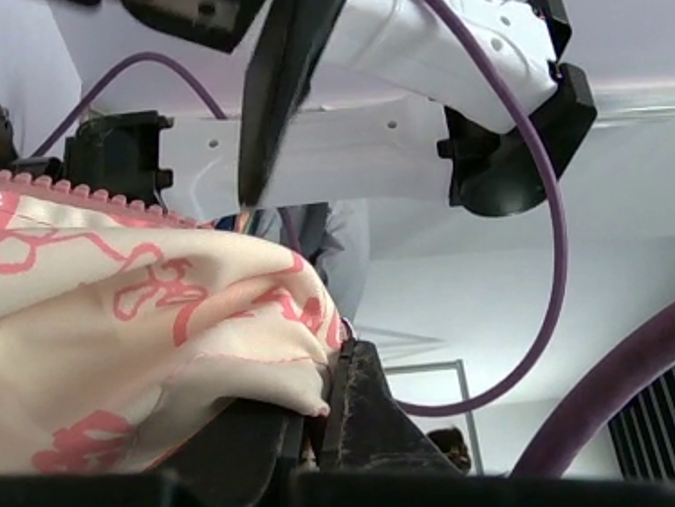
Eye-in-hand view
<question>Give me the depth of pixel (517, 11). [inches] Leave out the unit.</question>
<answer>16.3</answer>
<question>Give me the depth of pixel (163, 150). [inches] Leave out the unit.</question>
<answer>19.0</answer>
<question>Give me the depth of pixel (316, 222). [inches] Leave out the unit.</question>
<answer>33.4</answer>
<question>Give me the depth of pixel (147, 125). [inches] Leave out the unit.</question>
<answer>19.2</answer>
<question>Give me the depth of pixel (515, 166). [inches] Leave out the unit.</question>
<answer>17.3</answer>
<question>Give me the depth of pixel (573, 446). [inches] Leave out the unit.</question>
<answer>4.1</answer>
